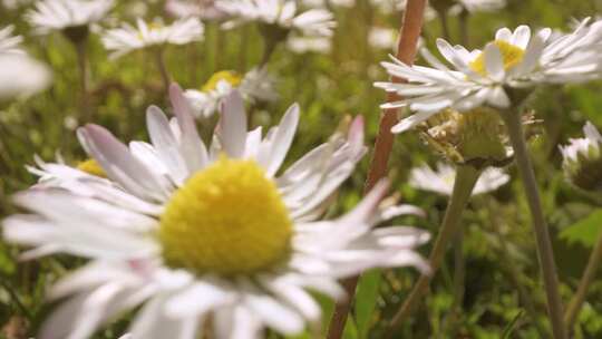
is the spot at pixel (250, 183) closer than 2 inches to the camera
no
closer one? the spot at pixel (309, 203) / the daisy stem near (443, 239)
the spot at pixel (309, 203)
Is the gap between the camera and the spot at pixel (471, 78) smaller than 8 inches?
yes
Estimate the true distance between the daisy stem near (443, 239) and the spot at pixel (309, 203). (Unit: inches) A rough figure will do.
1 inch
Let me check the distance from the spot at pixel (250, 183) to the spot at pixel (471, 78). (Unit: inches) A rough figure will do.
1 inch
